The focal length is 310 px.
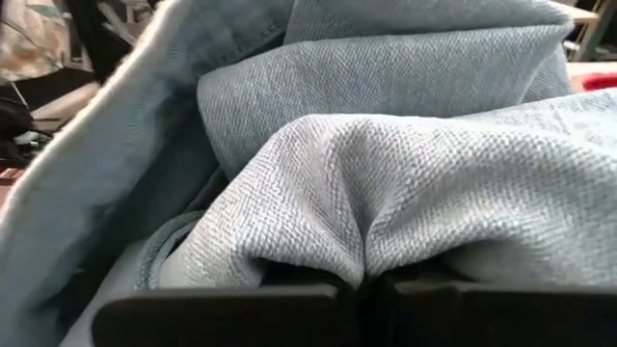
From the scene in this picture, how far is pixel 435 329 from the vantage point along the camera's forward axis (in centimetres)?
4.5

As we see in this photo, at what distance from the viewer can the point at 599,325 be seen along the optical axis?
0.035 meters

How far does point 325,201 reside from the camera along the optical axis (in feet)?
0.212

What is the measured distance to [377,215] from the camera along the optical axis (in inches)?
2.58

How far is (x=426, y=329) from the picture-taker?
48 millimetres

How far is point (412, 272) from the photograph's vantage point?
0.205 ft

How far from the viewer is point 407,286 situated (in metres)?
0.057

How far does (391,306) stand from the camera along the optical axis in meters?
0.061

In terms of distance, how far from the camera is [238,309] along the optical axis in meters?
0.034

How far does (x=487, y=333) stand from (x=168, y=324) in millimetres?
36

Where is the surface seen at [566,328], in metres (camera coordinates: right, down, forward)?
(0.029, 0.018, 0.035)

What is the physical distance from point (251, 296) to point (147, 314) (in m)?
0.012

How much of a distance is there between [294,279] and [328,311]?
0.027 meters

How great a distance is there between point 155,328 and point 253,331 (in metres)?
0.011

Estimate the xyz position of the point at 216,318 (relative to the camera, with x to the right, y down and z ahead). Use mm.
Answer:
(-10, 16, 34)

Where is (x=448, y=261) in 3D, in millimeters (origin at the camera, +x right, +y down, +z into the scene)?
(30, 19, 67)
